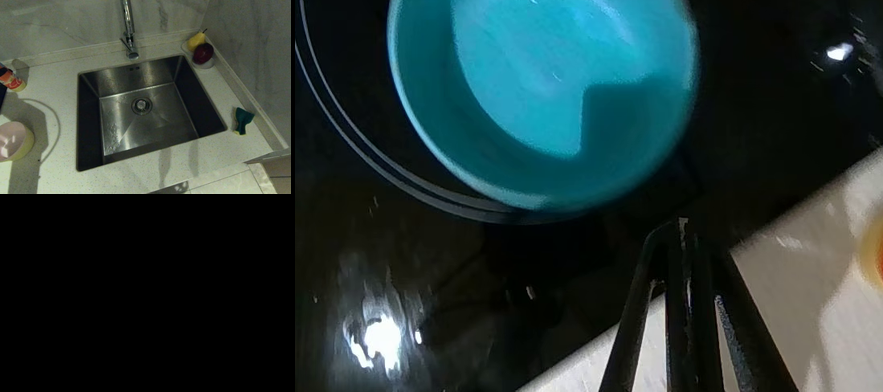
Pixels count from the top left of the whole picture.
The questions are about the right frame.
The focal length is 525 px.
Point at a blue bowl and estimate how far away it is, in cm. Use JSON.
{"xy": [541, 81], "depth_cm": 23.9}
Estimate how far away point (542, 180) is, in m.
0.225
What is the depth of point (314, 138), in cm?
22.8
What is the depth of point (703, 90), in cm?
26.1
